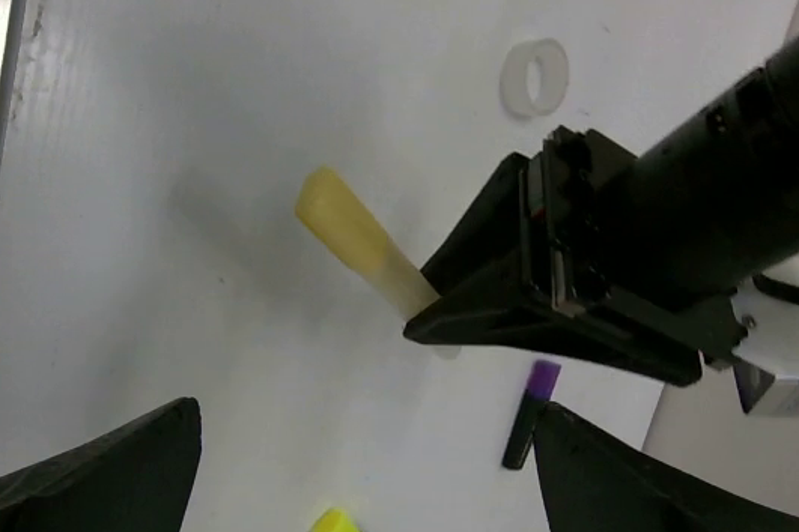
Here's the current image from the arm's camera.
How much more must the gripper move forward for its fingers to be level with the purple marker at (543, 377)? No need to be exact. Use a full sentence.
Counting only the direction the gripper points, the purple marker at (543, 377) is ahead of the jaw tips by 9 in.

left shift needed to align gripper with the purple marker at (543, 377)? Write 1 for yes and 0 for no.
0

